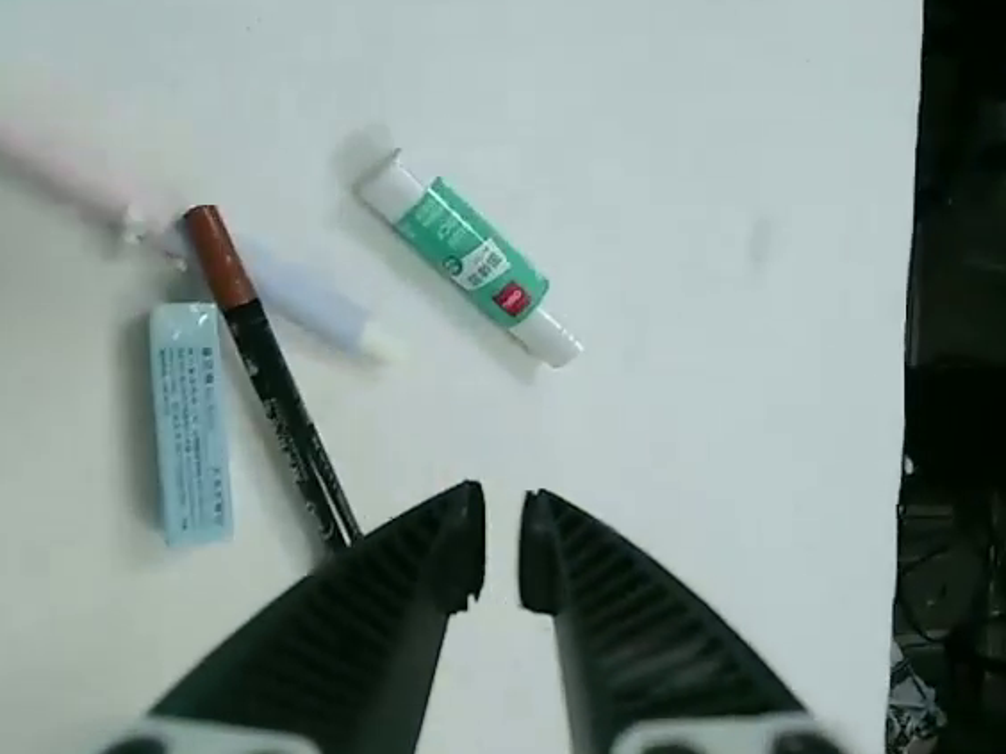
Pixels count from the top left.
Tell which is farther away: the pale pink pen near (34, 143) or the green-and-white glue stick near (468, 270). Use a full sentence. Between the green-and-white glue stick near (468, 270) and the pale pink pen near (34, 143), the one that lies farther from the camera is the green-and-white glue stick.
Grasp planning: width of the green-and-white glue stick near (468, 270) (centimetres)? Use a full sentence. The physical width of the green-and-white glue stick near (468, 270) comes out to 2 centimetres.
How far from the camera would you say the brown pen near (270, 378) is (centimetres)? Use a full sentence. The camera is separated from the brown pen near (270, 378) by 22 centimetres.
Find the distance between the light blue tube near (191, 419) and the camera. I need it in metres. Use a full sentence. Measured from the camera, the light blue tube near (191, 419) is 0.22 metres away.
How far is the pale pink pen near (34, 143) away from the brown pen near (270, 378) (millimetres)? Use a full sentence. The straight-line distance between the pale pink pen near (34, 143) and the brown pen near (270, 378) is 82 millimetres.
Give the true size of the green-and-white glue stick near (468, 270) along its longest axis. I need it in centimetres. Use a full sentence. At full length, the green-and-white glue stick near (468, 270) measures close to 9 centimetres.
